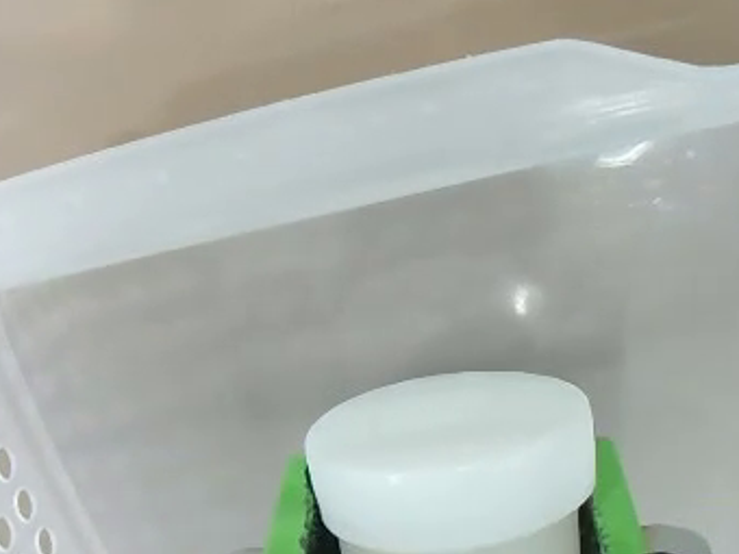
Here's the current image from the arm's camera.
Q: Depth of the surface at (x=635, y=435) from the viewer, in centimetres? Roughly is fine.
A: 17 centimetres
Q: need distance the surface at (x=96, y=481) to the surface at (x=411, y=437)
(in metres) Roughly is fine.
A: 0.10 metres
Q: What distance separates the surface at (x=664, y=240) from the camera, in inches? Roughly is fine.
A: 6 inches
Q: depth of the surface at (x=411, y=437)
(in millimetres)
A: 127 millimetres
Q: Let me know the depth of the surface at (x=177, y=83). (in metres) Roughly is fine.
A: 0.15 metres
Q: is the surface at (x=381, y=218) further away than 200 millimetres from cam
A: nope
